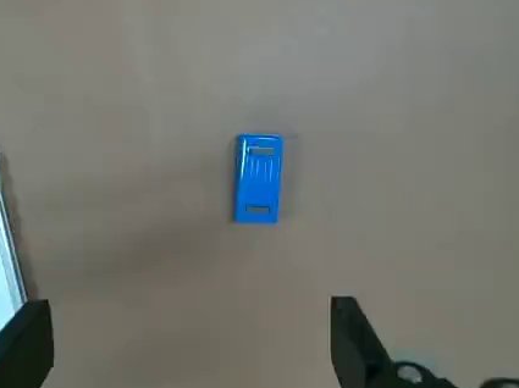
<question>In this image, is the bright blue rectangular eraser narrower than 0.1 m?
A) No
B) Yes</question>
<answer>B</answer>
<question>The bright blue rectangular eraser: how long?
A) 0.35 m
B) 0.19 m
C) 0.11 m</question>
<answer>C</answer>
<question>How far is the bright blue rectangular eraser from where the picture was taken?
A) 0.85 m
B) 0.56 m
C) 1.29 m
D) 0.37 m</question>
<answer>B</answer>
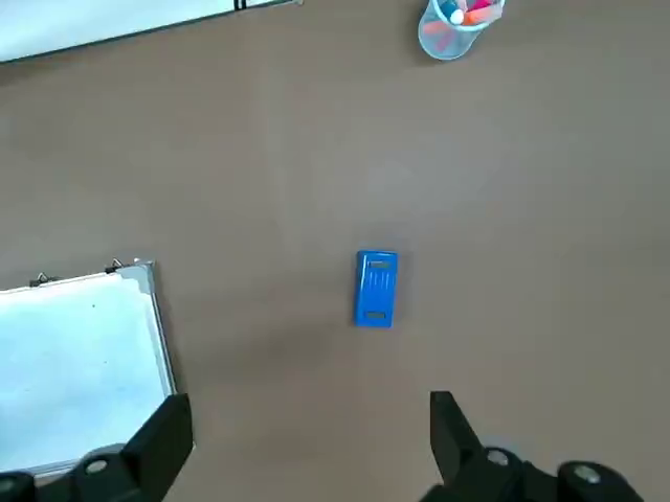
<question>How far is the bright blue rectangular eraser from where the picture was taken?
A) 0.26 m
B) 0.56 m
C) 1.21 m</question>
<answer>B</answer>
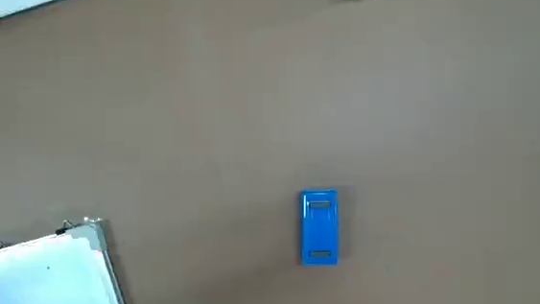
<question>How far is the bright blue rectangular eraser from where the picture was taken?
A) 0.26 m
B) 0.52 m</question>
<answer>B</answer>
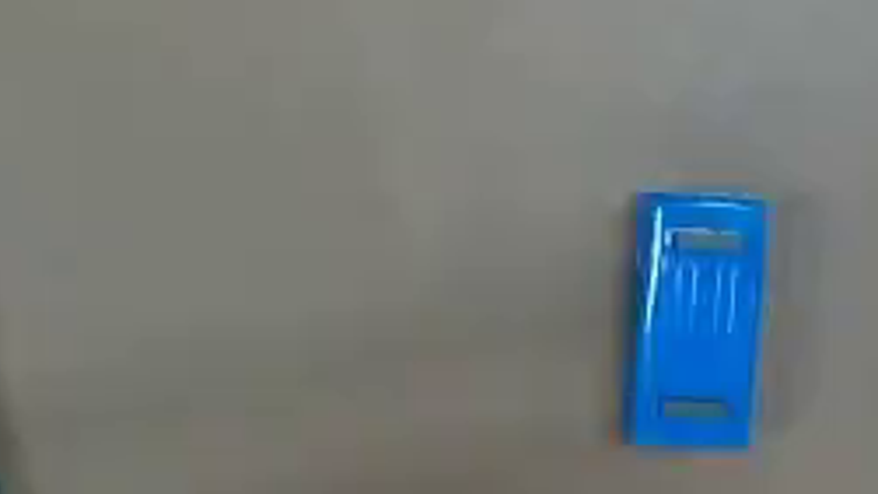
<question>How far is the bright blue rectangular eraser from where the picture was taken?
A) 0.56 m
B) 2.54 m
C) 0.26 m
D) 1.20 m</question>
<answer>A</answer>
